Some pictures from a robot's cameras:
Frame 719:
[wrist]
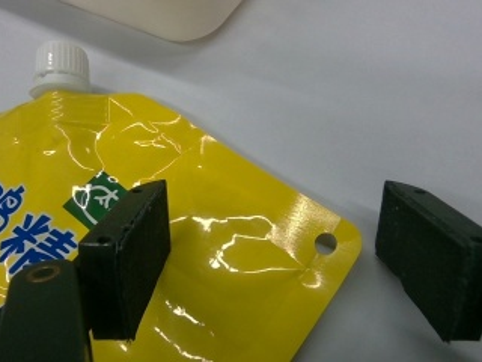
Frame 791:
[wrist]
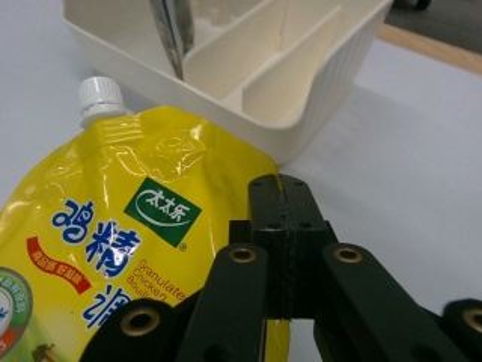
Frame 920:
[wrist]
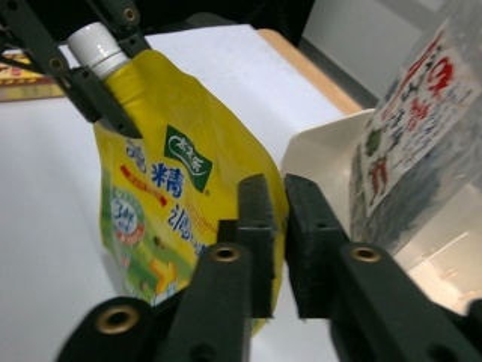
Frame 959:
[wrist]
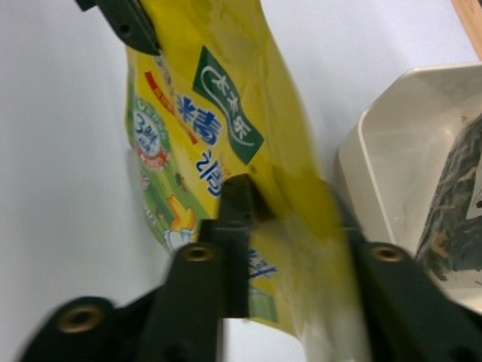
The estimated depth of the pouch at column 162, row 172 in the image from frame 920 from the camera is 17 cm.
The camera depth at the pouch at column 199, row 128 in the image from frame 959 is 10 cm.
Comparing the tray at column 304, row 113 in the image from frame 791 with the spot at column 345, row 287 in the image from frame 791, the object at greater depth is the tray at column 304, row 113 in the image from frame 791.
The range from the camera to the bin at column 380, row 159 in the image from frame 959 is 28 cm.
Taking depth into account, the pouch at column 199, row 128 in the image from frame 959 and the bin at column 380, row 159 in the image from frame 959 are 22 cm apart.
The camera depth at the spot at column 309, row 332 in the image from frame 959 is 8 cm.
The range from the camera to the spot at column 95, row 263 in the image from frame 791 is 12 cm.
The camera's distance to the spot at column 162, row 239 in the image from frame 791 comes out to 12 cm.
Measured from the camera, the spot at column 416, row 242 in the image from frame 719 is 7 cm away.
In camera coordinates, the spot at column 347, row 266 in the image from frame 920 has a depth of 7 cm.
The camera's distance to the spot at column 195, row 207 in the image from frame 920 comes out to 16 cm.
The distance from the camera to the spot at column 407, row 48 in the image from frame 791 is 36 cm.
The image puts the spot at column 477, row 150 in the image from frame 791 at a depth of 25 cm.
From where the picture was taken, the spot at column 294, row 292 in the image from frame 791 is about 8 cm away.
